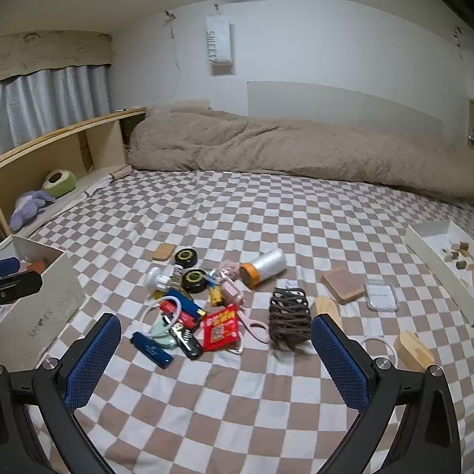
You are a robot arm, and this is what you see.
width of the orange-capped bottle located at column 262, row 269 in scene (meters) ... 0.04
the wooden shelf located at column 43, row 160 to the brown duvet located at column 288, row 149 dist (meters) ... 1.09
proximity winner the orange-capped bottle located at column 262, row 269 vs the brown duvet located at column 288, row 149 ... orange-capped bottle
length of the orange-capped bottle located at column 262, row 269 (meters) ... 0.09
